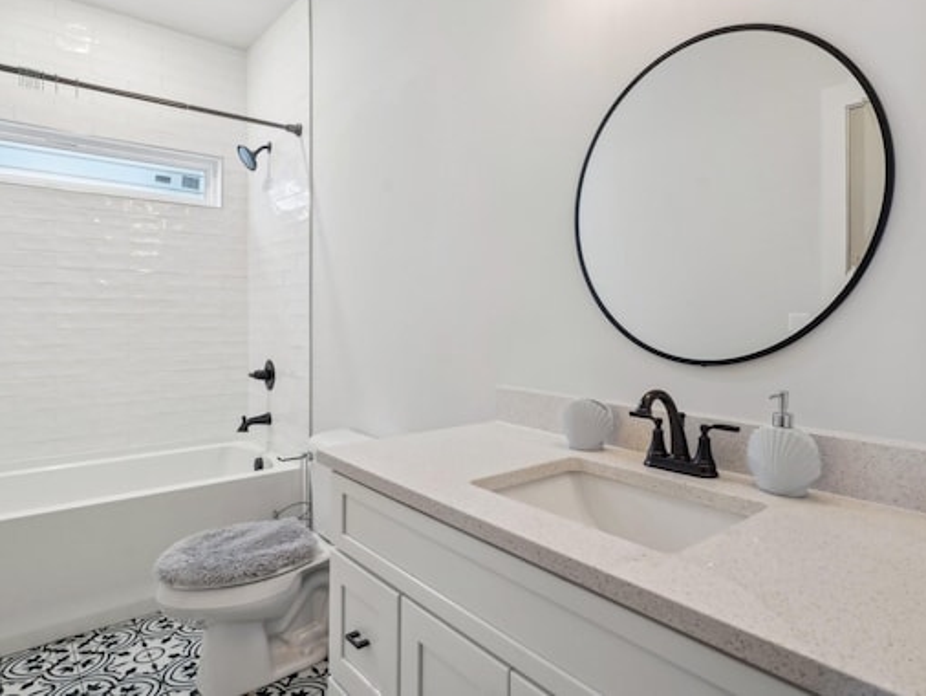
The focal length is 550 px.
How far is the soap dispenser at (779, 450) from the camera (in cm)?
95.4
